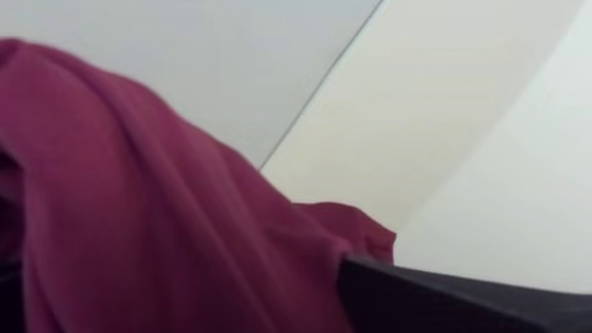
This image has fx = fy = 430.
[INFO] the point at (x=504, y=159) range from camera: 132.6 cm
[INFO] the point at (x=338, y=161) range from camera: 85.2 cm
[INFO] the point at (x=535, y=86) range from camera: 126.4 cm
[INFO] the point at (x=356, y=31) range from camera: 59.3 cm
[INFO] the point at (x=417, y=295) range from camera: 7.7 cm
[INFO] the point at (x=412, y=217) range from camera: 151.3 cm
